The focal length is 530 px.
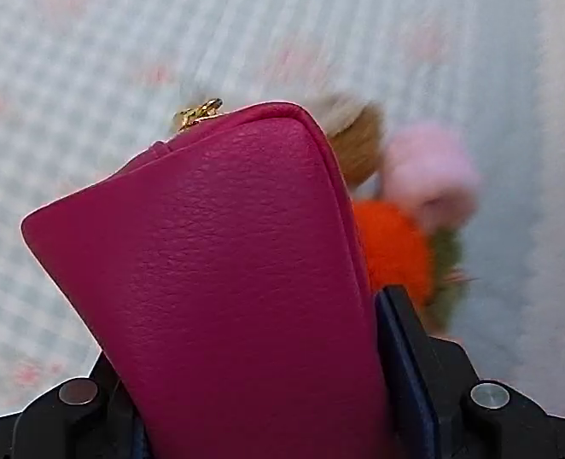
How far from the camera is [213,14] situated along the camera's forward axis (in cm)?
32.4

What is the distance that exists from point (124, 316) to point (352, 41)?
304mm

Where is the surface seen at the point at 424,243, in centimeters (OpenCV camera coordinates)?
(7.5, 0.8, 27.3)

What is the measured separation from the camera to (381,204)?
278mm

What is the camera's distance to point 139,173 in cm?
8.8

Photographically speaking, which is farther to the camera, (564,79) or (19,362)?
(564,79)

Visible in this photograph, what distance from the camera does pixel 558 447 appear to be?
0.071 meters

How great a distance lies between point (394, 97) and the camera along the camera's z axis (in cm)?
33.8

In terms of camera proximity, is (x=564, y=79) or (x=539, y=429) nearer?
(x=539, y=429)

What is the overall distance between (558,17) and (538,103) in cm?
12.0

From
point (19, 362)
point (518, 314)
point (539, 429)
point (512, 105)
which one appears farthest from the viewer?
point (512, 105)

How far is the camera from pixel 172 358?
8.7cm

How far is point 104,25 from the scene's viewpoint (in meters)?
0.303

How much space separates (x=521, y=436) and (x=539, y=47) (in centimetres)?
41.4

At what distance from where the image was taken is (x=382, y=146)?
301 millimetres

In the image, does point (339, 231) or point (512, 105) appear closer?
point (339, 231)

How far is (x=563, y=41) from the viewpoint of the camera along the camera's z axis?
1.322 ft

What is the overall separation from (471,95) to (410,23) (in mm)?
71

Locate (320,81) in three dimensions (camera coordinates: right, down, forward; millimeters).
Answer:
(25, -95, 328)

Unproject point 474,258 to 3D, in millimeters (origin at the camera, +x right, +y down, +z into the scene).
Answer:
(122, 20, 317)

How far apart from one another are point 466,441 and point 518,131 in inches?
13.12

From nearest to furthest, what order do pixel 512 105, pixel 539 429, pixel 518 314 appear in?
pixel 539 429
pixel 518 314
pixel 512 105

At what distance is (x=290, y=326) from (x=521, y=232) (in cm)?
28.9
